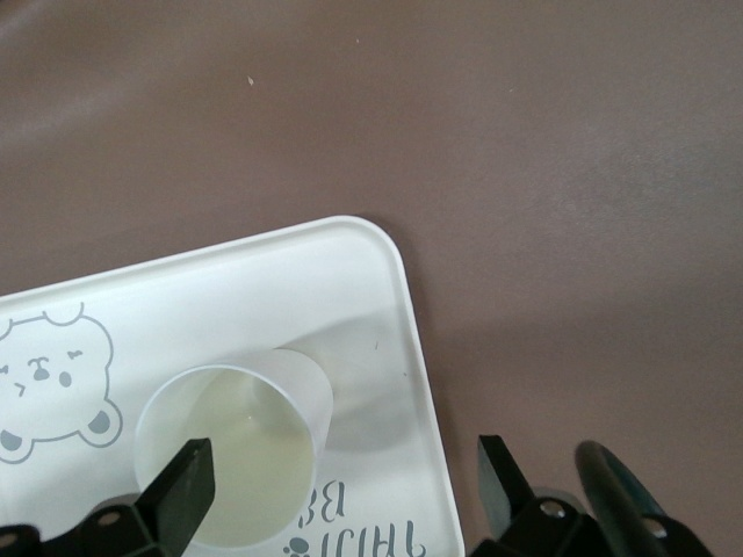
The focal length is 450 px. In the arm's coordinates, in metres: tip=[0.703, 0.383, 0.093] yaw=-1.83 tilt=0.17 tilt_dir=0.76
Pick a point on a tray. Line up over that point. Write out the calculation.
Tray: at (316, 289)
Going straight down, the gripper lands at: (376, 381)
Gap right in the picture ≈ -0.033 m
Gap up in the picture ≈ 0.052 m
Picture right, in the arm's axes = (cos(yaw), sin(yaw)) = (cos(-1.83), sin(-1.83)) = (-0.256, -0.967)
Picture up, in the arm's axes = (-sin(yaw), cos(yaw)) = (0.967, -0.256)
Move = gap right × picture right + gap up × picture up = -0.033 × (-0.256, -0.967) + 0.052 × (0.967, -0.256) = (0.059, 0.019) m
New position = tip + move = (0.703, 0.383) + (0.059, 0.019) = (0.762, 0.402) m
Distance to move = √(0.059² + 0.019²) = 0.062 m
Lined up already (within 0.02 m)? 0.062 ≥ 0.02, so no
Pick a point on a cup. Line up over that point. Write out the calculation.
Cup: at (261, 405)
Going straight down, the gripper lands at: (376, 381)
Gap right in the picture ≈ -0.067 m
Gap up in the picture ≈ -0.015 m
Picture right, in the arm's axes = (cos(yaw), sin(yaw)) = (cos(-1.83), sin(-1.83)) = (-0.256, -0.967)
Picture up, in the arm's axes = (-sin(yaw), cos(yaw)) = (0.967, -0.256)
Move = gap right × picture right + gap up × picture up = -0.067 × (-0.256, -0.967) + (-0.015) × (0.967, -0.256) = (0.003, 0.069) m
New position = tip + move = (0.703, 0.383) + (0.003, 0.069) = (0.706, 0.452) m
Distance to move = √(0.003² + 0.069²) = 0.069 m
Lined up already (within 0.02 m)? 0.069 ≥ 0.02, so no
